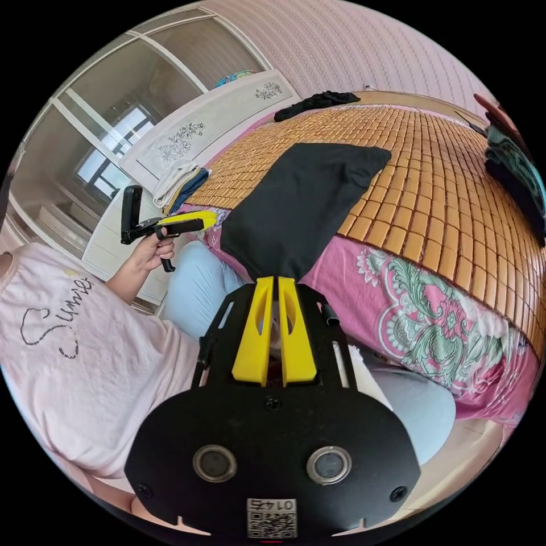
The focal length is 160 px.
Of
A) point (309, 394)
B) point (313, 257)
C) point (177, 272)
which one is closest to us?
point (309, 394)

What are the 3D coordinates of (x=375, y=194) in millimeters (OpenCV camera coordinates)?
(190, -151, 233)

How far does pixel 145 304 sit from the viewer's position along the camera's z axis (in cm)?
147.6

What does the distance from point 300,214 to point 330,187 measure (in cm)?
8.1

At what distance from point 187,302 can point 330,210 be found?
478 millimetres

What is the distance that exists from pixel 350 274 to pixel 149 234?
37.3 cm

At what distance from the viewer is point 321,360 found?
0.06 meters

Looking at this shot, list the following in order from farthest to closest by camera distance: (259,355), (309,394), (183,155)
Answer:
1. (183,155)
2. (259,355)
3. (309,394)

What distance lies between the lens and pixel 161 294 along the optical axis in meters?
1.48

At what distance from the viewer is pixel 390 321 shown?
17.1cm

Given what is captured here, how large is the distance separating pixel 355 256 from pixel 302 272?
0.08 metres

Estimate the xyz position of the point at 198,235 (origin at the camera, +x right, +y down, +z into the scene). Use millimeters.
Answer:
(-280, -163, 572)

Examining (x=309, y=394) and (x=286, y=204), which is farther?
(x=286, y=204)

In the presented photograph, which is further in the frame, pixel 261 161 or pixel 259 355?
pixel 261 161

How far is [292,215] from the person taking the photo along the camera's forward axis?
0.28 m

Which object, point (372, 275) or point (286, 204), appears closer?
point (372, 275)

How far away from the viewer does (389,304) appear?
0.561 feet

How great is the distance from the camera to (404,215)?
18.9 cm

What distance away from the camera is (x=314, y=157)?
1.035ft

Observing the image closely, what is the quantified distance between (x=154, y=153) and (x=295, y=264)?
148.8cm

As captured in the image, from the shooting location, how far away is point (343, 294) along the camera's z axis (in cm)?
21.6

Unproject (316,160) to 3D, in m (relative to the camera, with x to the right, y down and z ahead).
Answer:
(0.106, -0.276, 0.310)

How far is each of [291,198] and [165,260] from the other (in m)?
0.30
